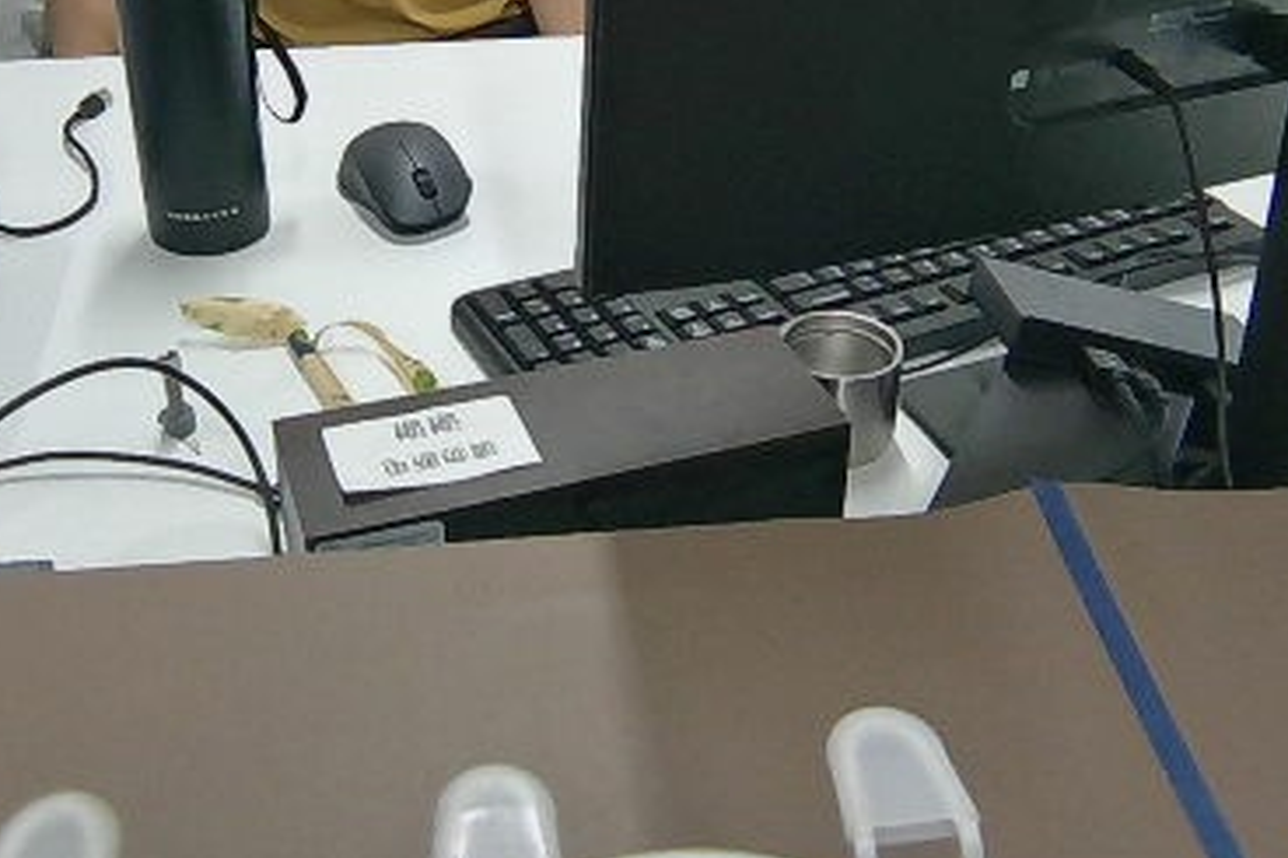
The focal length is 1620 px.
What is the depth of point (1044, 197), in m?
0.671
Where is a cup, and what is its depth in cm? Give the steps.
Location: (845, 348)
Edges: (827, 312), (891, 433)
Size in pixels = √((891 − 827)² + (433 − 312)²) = 137 px
True size ≈ 6.4 cm
Distance = focal length × true size / size in pixels = 1620 × 6.4 / 137 = 75.7 cm
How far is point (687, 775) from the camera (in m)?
0.459
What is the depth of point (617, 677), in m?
0.492
